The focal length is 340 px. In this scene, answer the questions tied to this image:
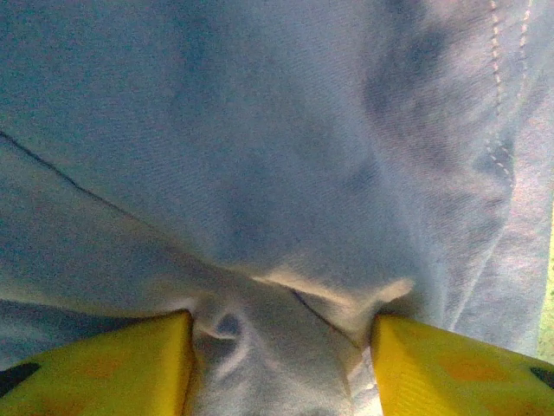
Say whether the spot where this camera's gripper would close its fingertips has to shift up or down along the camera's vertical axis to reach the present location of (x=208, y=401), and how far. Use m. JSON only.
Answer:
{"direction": "down", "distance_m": 0.017}

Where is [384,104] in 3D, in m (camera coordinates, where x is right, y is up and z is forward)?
(0.031, 0.029, 0.095)

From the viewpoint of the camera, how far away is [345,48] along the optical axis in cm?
8.4

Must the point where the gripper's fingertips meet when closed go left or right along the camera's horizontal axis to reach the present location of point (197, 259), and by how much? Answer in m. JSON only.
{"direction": "left", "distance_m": 0.021}

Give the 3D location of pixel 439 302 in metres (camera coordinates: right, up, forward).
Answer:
(0.051, -0.030, 0.105)

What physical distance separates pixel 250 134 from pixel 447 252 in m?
0.079

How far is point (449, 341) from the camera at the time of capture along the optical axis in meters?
0.073

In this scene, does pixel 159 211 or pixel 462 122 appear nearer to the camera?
pixel 159 211

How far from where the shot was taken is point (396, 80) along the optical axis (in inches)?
3.74

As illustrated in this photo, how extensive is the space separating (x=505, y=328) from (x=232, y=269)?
0.133 metres

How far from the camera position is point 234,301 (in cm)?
9.0

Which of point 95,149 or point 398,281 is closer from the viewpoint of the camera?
point 95,149

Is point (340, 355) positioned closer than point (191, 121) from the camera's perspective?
No

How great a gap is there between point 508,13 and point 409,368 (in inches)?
4.07

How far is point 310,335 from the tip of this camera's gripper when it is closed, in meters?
0.009

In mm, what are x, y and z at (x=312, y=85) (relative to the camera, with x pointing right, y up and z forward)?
(9, 29, 81)

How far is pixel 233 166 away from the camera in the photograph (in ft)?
0.255

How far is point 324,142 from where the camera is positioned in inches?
3.31

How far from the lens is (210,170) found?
0.247 ft

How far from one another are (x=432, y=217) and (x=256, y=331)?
65mm

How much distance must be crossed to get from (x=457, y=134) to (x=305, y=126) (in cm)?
5.3

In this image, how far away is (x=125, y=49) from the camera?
0.209 feet

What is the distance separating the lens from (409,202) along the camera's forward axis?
0.329 ft

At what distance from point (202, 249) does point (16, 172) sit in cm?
4.0

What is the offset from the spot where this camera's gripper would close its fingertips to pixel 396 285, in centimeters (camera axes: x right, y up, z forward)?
(3.2, 1.2, 0.1)
